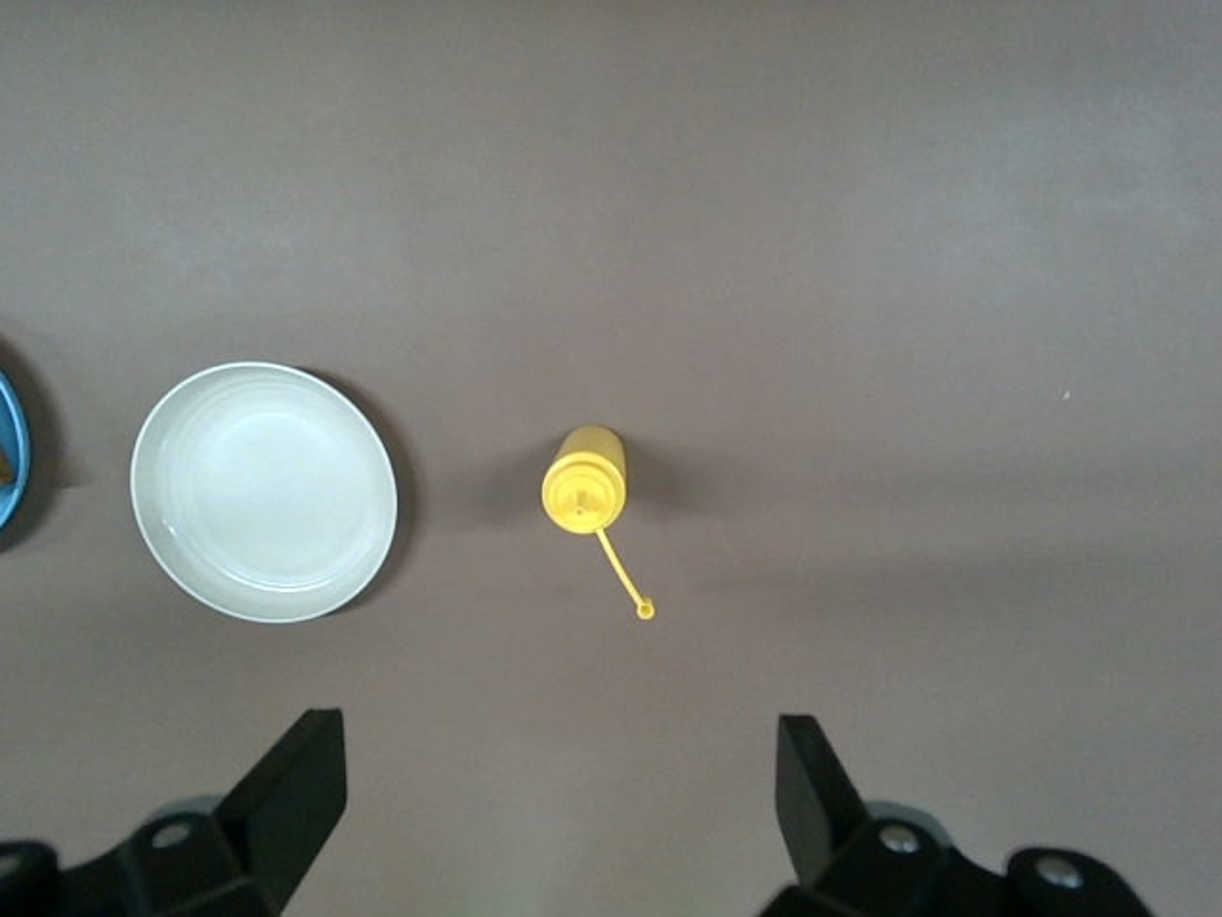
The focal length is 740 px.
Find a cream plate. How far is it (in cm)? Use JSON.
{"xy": [264, 505], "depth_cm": 56.3}
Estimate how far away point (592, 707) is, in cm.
59.5
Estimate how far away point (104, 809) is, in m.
0.62
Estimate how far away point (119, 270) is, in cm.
53.8
